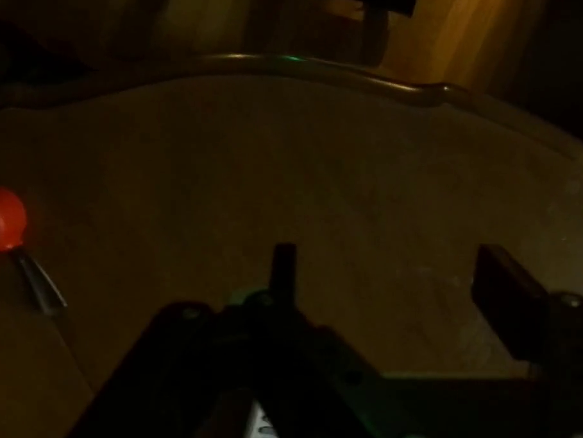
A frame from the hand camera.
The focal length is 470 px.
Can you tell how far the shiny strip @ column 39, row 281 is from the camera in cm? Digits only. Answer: 40.1
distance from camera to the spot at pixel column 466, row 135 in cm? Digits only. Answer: 38.2
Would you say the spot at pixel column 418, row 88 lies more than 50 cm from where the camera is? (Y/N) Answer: N
